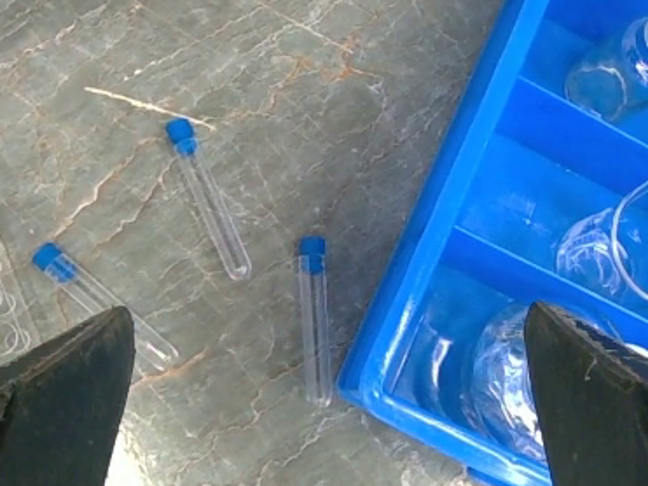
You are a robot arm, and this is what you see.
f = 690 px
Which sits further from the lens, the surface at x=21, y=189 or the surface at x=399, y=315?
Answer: Of the surface at x=399, y=315 and the surface at x=21, y=189, the one farther from the camera is the surface at x=21, y=189.
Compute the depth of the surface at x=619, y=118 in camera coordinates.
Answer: In this image, the depth of the surface at x=619, y=118 is roughly 38.0 cm.
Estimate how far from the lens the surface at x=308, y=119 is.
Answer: The distance between the lens and the surface at x=308, y=119 is 37.1 cm.
